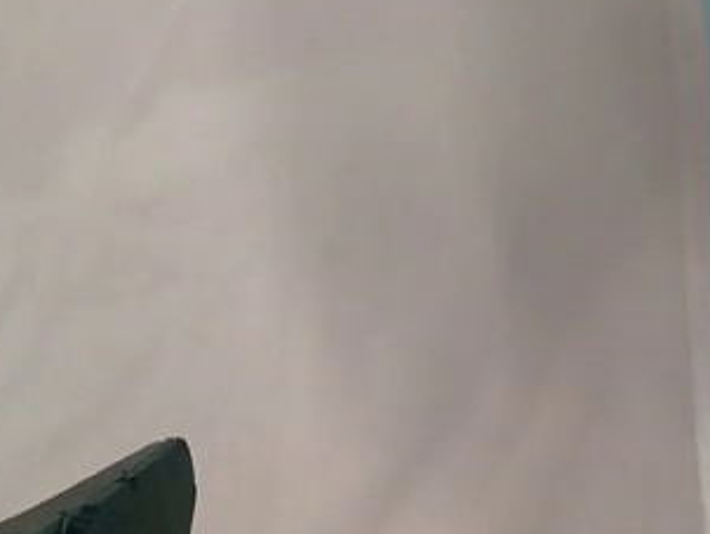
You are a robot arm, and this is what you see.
1. Work out which of pixel <346, 227> and pixel <102, 238> is closer to the camera.
A: pixel <346, 227>
B: pixel <102, 238>
A
2. Find the distance between pixel <262, 283> and the camera.
A: 193 millimeters
B: 312 millimeters
C: 119 millimeters
D: 74 millimeters
B
3. Pixel <704, 311> nearer to the lens than pixel <170, 165>?
A: No
B: Yes
B
4. When you look at this picture and think about how far things are from the camera, which would you say is nearer, pixel <97, 281> or pixel <633, 74>?
A: pixel <633, 74>
B: pixel <97, 281>
A
5. Estimate, in the real 3D scene, the distance from pixel <262, 283> to pixel <346, 227>.
A: 82 millimeters
B: 38 millimeters
B
